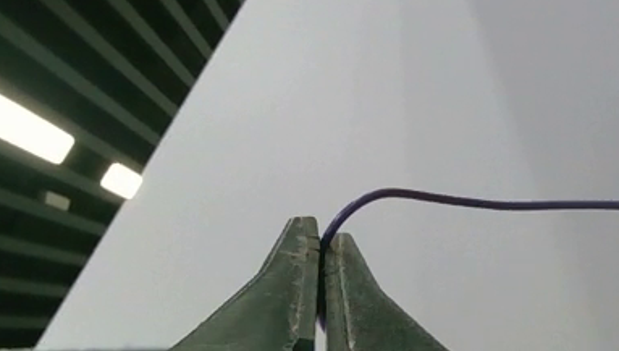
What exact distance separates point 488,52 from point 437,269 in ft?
0.692

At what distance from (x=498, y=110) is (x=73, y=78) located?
201.1 cm

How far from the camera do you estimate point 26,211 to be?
2.514 metres

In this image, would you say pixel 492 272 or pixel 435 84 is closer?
pixel 492 272

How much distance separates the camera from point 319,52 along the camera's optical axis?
2.245 ft

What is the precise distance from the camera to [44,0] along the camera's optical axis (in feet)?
6.862

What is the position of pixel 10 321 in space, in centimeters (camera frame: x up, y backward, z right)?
(-57.1, -278.2, -117.5)

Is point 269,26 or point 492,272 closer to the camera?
point 492,272

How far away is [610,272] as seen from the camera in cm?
59.5

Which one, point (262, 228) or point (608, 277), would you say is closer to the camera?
point (608, 277)

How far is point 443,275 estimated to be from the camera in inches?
24.34

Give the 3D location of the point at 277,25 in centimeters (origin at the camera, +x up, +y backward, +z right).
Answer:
(15.1, -69.8, -3.2)

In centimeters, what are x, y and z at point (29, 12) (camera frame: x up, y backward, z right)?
(49.0, -209.1, -83.7)

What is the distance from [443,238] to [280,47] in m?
0.245

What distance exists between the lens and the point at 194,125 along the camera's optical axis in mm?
688

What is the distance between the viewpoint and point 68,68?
232.9 centimetres

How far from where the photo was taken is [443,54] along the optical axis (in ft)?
2.176

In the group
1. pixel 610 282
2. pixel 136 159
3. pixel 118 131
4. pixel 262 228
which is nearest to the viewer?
pixel 610 282

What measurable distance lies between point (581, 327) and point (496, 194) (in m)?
0.133

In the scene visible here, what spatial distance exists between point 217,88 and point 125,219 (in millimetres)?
155

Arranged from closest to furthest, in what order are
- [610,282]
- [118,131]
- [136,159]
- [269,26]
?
[610,282], [269,26], [118,131], [136,159]

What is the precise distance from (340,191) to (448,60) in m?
0.163

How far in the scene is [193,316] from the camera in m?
0.645
